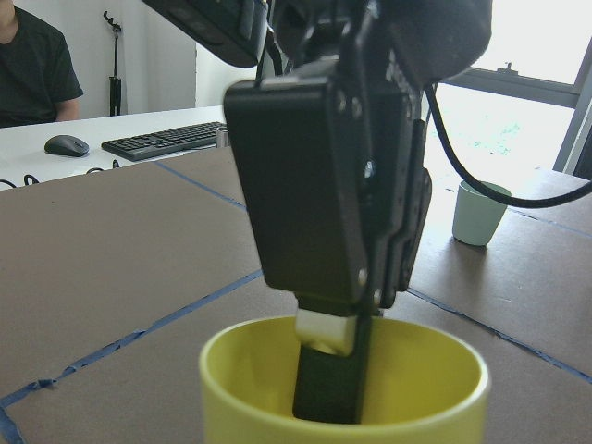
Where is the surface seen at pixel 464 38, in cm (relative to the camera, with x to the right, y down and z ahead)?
(5.5, -6.1, 14.1)

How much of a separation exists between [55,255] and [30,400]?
21.7cm

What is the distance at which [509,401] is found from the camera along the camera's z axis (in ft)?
1.24

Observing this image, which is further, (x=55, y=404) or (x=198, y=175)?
(x=198, y=175)

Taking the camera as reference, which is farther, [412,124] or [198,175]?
[198,175]

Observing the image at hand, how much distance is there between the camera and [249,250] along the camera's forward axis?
564 millimetres

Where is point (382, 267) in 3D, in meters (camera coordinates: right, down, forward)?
(0.031, 0.016, 0.156)

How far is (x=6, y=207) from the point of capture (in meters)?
0.59

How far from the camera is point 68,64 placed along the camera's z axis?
155.0cm

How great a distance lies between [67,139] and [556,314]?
3.587 ft

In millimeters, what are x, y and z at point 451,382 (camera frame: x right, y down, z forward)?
(50, 51, 138)

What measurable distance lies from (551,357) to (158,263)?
17.38 inches

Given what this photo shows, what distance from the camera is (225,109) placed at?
0.12 meters

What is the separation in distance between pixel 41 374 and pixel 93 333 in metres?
0.06

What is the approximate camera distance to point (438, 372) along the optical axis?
0.14 m

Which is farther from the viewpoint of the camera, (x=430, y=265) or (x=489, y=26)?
(x=430, y=265)

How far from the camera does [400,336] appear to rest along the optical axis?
151 millimetres

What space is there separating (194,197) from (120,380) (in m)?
0.39

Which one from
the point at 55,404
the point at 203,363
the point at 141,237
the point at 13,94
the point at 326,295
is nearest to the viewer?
the point at 203,363

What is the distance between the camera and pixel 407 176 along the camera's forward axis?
15.7 cm

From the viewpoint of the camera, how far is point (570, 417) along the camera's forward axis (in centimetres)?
36.9

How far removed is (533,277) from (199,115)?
1.27 metres

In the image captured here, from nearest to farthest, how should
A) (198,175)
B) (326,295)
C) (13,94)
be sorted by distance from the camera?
(326,295) < (198,175) < (13,94)
